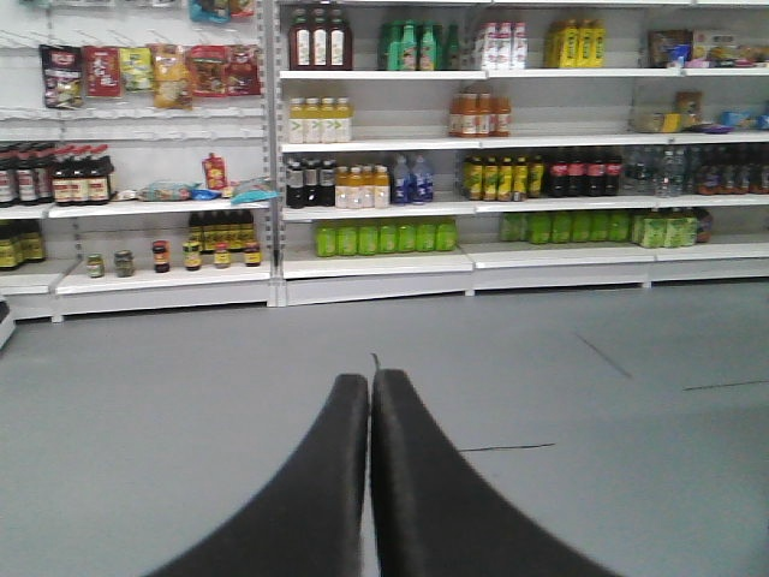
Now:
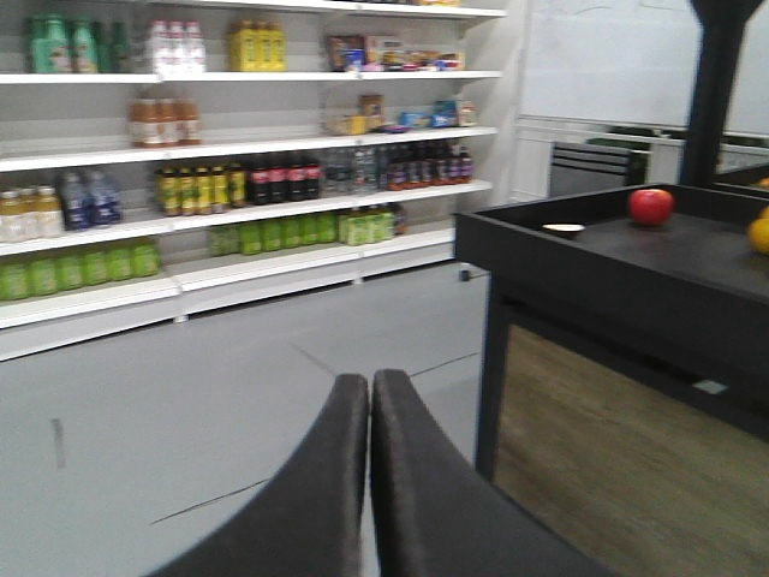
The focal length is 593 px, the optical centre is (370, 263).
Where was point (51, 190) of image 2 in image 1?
[384, 169]
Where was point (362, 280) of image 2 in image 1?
[651, 284]
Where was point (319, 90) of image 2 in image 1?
[632, 87]
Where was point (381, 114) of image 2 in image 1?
[698, 113]
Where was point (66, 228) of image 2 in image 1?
[391, 202]
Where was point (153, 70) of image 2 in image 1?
[480, 67]
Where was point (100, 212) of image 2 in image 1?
[418, 191]
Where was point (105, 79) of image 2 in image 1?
[440, 76]
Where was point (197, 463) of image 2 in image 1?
[488, 414]
